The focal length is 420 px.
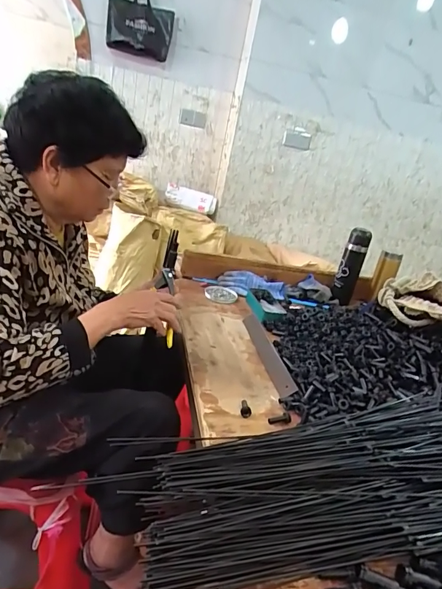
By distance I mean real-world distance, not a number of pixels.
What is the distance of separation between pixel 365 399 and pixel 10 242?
0.66 metres

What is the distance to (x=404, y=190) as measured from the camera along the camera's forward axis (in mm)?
2665

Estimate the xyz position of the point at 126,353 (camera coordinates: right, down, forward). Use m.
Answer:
(-0.237, 0.147, 1.041)

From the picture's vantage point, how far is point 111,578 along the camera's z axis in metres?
0.87

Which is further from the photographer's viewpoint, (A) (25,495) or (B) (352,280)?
(B) (352,280)

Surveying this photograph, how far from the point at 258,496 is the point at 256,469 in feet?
0.12

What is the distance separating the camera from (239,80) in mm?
2589

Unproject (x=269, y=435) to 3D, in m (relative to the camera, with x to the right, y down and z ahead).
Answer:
(0.074, 0.216, 0.638)

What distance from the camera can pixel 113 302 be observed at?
76.3 centimetres

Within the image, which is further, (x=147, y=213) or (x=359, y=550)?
(x=147, y=213)

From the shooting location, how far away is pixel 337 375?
80.0cm

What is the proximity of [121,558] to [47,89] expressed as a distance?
36.31 inches

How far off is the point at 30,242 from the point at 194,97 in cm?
225.7

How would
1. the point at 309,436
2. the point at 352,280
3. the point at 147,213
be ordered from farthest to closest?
the point at 147,213
the point at 352,280
the point at 309,436

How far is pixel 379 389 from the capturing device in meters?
0.80

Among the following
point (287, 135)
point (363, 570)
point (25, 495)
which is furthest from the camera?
point (287, 135)

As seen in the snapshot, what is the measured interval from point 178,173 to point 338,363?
7.296 feet

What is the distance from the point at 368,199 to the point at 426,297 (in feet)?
5.78

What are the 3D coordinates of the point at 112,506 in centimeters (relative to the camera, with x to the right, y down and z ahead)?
(-19.9, 38.8, 76.2)

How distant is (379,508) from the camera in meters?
0.53

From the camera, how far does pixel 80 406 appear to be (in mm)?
763

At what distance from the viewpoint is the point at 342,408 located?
73.0 cm

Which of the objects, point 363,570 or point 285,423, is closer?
point 363,570
